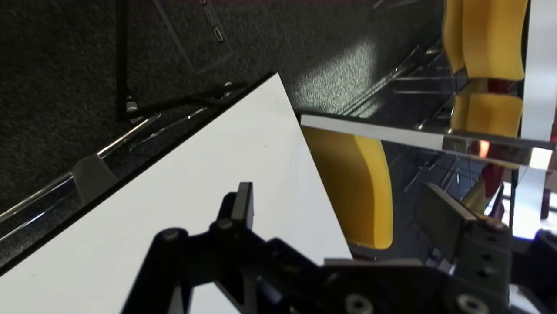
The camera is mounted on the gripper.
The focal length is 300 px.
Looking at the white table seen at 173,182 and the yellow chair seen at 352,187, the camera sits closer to the white table.
